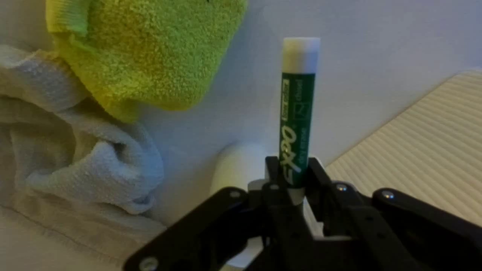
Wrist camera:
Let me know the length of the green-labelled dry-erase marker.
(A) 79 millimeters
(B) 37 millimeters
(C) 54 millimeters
A
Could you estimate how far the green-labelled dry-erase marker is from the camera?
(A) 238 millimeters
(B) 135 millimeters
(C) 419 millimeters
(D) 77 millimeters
B
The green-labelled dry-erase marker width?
16 millimeters
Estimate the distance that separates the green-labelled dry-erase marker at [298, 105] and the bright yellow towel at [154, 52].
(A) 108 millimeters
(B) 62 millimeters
A
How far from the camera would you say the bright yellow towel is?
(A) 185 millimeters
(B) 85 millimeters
A
